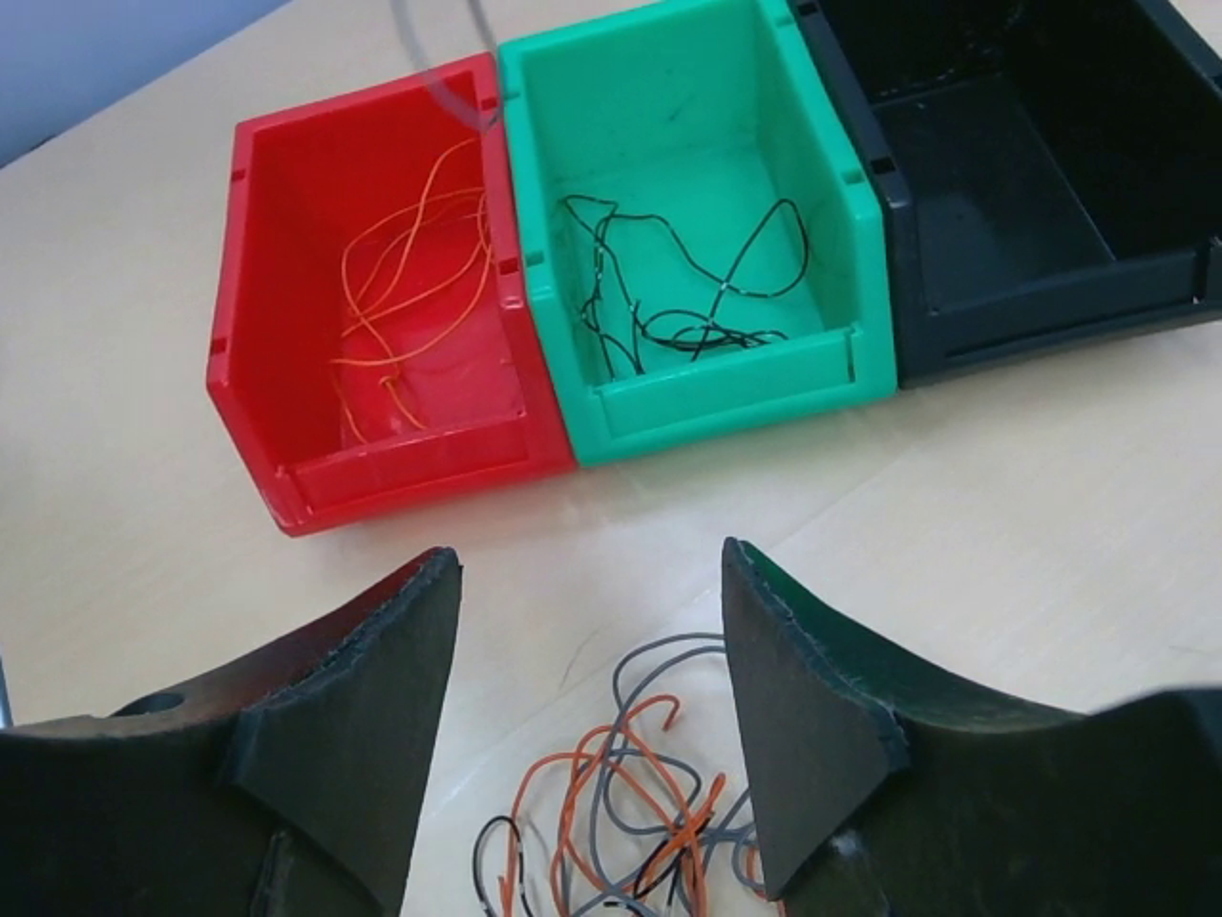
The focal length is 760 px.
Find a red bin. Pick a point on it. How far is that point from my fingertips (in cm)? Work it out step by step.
Where the fingertips would meet: at (588, 561), depth: about 14.9 cm
Red bin: at (411, 469), depth: about 28.5 cm
Ahead = object depth - fingertip depth = 28.5 - 14.9 = 13.6 cm
Right of the fingertips: about -7.1 cm
Down from the fingertips: about -1.7 cm
Distance = sqrt(ahead^2 + right^2 + down^2) = sqrt(13.6^2 + (-7.1)^2 + (-1.7)^2) = 15.4 cm
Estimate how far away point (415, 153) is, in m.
0.342
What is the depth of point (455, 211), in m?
0.373
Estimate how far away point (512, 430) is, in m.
0.277
